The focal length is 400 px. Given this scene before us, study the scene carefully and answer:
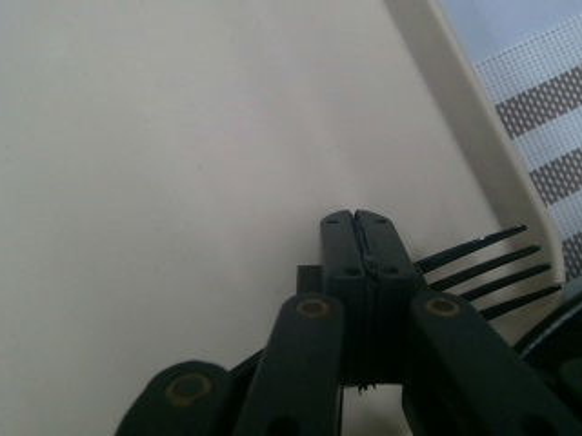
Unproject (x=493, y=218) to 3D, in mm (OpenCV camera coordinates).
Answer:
(59, 0, 110)

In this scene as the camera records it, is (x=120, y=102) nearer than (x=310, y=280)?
No

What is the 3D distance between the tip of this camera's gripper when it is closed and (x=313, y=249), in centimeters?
1.0

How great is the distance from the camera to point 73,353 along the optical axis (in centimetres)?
11.4

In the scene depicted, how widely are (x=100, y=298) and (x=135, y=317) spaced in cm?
1.1

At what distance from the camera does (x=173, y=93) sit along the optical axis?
117 mm

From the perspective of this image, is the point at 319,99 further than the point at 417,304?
Yes

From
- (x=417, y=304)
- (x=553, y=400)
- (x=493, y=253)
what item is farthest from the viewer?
(x=493, y=253)

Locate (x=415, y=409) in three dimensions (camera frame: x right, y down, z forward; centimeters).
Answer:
(2.1, 3.3, 6.6)

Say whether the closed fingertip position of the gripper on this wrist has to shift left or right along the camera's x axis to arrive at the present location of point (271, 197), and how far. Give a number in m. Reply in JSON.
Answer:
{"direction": "left", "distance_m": 0.022}

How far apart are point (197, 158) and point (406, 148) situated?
0.200ft

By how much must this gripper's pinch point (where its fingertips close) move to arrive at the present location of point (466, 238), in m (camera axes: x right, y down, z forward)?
(0.035, 0.000, 0.000)

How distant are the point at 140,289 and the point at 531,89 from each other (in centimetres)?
13.1

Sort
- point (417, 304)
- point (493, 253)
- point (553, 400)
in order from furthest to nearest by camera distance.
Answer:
1. point (493, 253)
2. point (417, 304)
3. point (553, 400)

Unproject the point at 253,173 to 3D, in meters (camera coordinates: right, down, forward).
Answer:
(-0.011, -0.013, 0.115)

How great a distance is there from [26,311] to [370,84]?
0.117m

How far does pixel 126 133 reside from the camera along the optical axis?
0.117 m

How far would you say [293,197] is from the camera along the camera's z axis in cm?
11.5

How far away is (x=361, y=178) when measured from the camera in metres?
0.114

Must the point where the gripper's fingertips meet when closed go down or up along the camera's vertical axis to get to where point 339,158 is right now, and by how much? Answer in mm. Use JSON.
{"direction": "up", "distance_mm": 24}

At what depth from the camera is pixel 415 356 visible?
6.5 cm

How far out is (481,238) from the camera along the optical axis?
0.108 metres

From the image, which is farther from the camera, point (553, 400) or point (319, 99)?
point (319, 99)

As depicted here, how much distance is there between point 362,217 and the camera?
0.108 meters

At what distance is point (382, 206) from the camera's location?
113mm

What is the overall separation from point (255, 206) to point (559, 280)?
86 millimetres

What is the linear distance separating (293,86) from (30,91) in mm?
76
